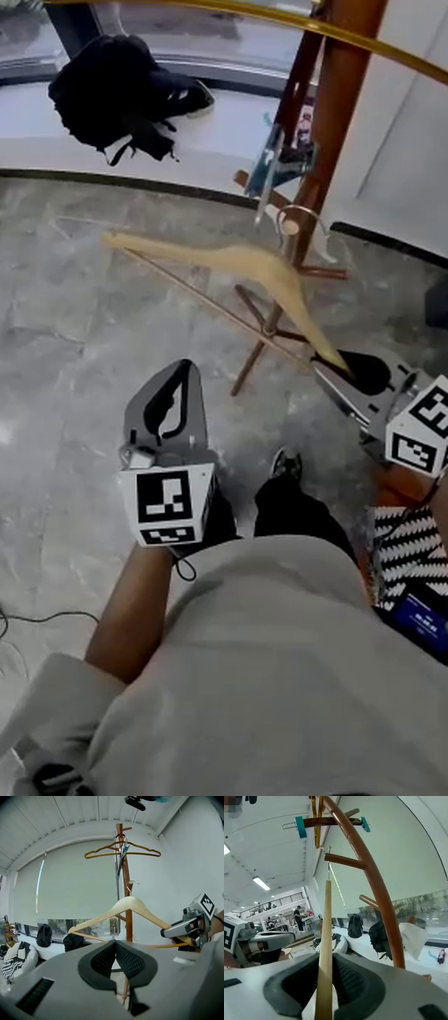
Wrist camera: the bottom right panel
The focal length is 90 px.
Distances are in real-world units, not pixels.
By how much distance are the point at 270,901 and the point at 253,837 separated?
418.9cm

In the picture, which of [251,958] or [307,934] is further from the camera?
[307,934]

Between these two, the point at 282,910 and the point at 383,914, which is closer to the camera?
the point at 383,914

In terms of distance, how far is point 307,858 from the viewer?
2.776 metres

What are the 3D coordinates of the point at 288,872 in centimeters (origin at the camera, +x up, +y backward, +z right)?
(144.6, -328.6, -189.7)

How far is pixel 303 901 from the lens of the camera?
5273mm

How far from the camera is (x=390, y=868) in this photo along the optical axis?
85.4 centimetres

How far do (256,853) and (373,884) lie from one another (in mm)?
2844

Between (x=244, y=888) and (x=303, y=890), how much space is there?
3057mm

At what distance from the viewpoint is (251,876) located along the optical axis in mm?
2351

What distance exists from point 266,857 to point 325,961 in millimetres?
3059

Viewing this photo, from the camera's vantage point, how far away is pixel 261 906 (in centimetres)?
455.6

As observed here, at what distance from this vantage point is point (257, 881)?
2.295m

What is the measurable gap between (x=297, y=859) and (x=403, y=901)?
124.30 inches

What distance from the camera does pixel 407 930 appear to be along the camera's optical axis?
0.696ft

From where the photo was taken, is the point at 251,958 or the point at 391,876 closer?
the point at 251,958

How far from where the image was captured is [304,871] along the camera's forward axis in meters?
3.847

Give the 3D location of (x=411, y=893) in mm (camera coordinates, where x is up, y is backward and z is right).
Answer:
(131, -748, 709)

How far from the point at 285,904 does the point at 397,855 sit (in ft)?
17.997

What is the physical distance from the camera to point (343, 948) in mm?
1769

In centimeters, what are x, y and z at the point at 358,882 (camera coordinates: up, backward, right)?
(40.2, -141.8, 34.9)

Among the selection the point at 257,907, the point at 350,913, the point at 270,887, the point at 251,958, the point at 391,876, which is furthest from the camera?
the point at 257,907

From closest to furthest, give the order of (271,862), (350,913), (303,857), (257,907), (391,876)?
(391,876) < (350,913) < (271,862) < (303,857) < (257,907)
